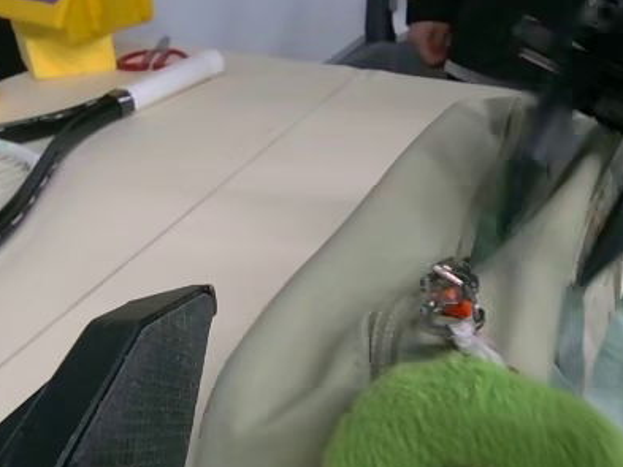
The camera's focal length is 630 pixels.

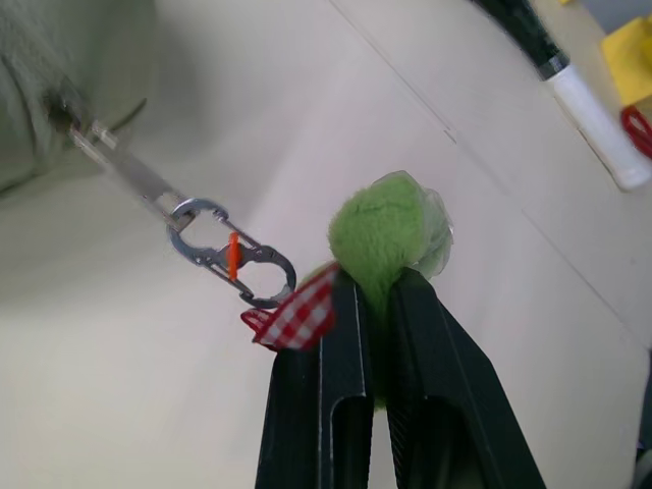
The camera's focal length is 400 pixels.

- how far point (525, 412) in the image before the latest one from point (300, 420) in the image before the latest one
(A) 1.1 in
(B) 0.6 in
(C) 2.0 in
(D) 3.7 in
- (C)
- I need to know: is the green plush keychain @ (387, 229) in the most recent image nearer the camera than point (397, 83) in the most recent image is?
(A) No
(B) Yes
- (B)
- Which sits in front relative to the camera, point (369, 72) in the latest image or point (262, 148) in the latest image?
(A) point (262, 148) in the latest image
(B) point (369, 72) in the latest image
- (A)
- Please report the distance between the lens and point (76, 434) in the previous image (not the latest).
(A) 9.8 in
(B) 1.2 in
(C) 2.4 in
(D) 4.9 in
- (C)
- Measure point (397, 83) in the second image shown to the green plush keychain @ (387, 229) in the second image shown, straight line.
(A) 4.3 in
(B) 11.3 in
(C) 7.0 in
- (B)
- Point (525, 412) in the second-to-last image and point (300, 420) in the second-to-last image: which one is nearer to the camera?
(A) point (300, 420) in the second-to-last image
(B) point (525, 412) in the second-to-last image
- (B)
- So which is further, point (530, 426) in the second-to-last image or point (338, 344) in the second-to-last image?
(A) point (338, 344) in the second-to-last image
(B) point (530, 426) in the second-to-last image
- (A)
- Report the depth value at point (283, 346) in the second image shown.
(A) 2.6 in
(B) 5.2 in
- (A)
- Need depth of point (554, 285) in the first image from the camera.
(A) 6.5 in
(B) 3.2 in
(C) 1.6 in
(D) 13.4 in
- (A)
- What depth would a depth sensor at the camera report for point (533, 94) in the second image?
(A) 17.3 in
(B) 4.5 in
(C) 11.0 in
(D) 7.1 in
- (A)
